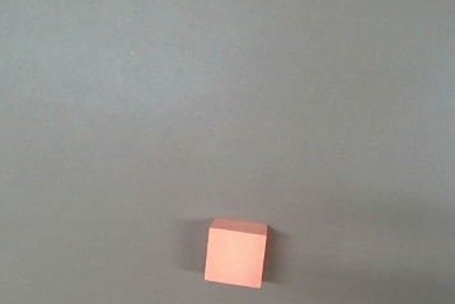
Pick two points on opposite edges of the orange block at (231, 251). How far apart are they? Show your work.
Actual size ≈ 6.0 cm
Opposite edges: (208, 249), (263, 256)
Size in the image = √((263 − 208)² + (256 − 249)²) = 55 px
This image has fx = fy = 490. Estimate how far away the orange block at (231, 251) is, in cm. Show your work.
Depth = focal length × actual size / size in the image = 490 × 6.0 / 55 = 53.5 cm
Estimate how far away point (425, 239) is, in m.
0.572
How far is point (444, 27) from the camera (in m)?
0.533
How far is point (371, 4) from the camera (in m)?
0.535
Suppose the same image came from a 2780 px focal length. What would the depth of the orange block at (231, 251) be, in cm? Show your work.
Depth = focal length × actual size / size in the image = 2780 × 6.0 / 55 = 303.3 cm
